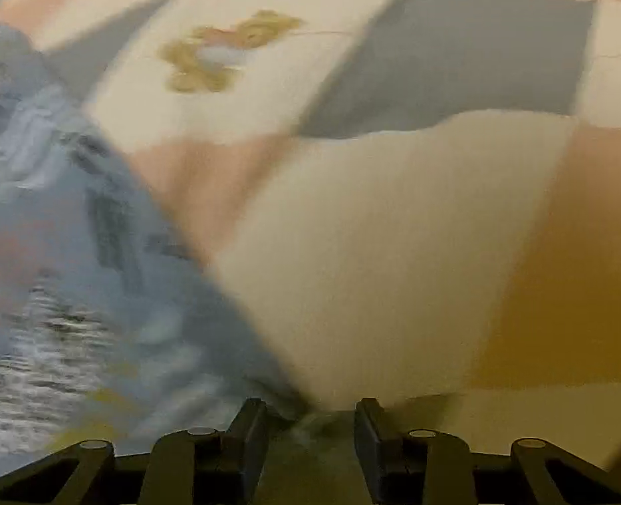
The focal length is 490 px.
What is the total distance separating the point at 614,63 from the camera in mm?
248

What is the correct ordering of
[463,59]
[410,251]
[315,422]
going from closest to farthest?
1. [315,422]
2. [410,251]
3. [463,59]

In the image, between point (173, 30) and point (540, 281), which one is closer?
point (540, 281)

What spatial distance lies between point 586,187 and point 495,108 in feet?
0.20

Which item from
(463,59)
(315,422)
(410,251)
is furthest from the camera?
(463,59)

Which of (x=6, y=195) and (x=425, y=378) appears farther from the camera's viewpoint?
(x=6, y=195)

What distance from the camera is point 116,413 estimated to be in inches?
6.89

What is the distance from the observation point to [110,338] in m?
0.18

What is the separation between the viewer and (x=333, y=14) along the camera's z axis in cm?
26.9

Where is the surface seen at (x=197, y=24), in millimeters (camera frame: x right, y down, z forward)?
(-66, -137, 270)

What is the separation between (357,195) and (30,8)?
0.34 meters

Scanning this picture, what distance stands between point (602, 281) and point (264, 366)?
0.15 metres

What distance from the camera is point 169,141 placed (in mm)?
235

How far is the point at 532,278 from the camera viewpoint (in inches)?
7.48

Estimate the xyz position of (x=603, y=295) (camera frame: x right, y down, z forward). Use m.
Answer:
(0.125, 0.016, 0.185)

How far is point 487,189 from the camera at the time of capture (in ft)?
0.69

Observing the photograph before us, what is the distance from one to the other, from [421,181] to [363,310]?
66 mm

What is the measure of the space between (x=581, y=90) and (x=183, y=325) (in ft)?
0.78

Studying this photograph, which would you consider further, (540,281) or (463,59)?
(463,59)

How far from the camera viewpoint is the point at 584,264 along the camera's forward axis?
191mm

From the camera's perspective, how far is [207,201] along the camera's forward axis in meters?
0.22

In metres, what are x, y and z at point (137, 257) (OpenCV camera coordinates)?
(-0.070, 0.001, 0.195)

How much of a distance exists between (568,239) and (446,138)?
0.242ft
